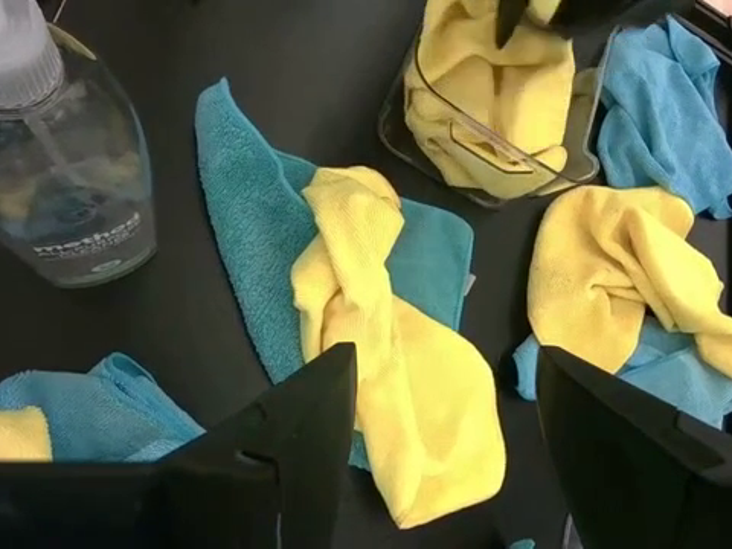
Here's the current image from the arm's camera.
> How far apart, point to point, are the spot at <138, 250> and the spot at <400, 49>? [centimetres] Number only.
30
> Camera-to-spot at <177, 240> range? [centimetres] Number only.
36
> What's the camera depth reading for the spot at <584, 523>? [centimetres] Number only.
8
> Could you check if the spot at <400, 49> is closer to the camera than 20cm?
no
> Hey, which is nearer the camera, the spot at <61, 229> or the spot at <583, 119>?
spot at <61, 229>
